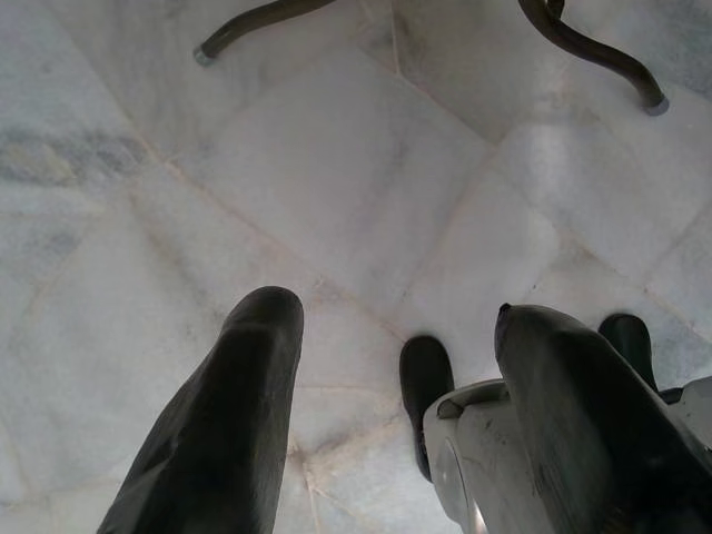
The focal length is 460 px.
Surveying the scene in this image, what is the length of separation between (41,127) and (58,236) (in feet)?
0.526

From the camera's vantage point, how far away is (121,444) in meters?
0.635

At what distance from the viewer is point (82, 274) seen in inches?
25.22

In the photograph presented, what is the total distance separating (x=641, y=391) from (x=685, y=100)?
2.466 ft

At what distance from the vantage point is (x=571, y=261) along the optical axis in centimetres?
62.9

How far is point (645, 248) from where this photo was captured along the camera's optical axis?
629mm

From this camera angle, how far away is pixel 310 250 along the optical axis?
637 millimetres

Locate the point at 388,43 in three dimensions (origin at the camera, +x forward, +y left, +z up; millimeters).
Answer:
(645, -41, 319)

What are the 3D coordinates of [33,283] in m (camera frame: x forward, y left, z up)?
(0.641, 0.468, -0.025)

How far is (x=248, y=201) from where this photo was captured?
640 mm

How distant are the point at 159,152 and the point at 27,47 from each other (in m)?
0.250

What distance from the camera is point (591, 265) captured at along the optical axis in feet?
2.063

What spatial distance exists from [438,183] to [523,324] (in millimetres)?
566

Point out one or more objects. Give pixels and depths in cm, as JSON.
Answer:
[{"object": "pale marble floor tiles", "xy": [335, 167], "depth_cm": 64.1}]

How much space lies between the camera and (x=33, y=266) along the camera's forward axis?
0.642 meters
